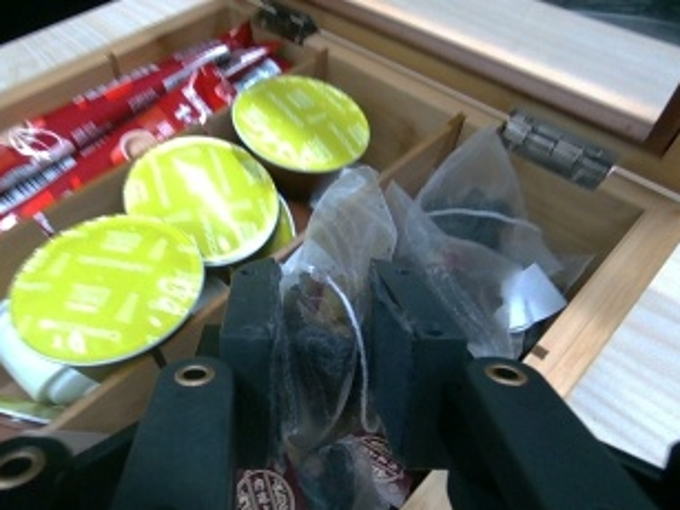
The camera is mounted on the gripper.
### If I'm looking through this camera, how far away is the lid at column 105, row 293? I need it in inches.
Around 5 in

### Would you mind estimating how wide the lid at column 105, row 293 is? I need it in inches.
Around 2 in

